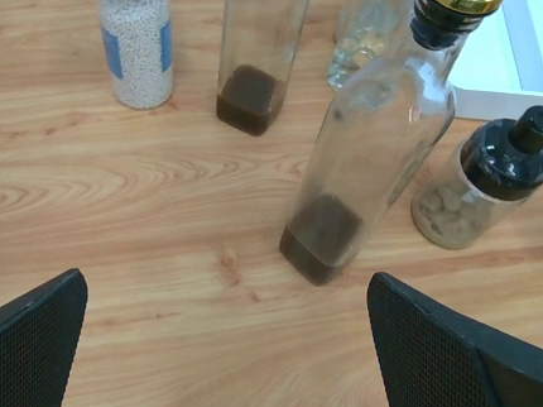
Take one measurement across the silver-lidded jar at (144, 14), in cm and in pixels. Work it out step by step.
Physical size ≈ 5.5 cm
Endpoints: (101, 18), (170, 12)
Size in the image = √((170 − 101)² + (18 − 12)²) = 69 px
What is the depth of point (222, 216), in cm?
42.6
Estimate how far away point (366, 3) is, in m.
0.465
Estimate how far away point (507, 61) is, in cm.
53.4
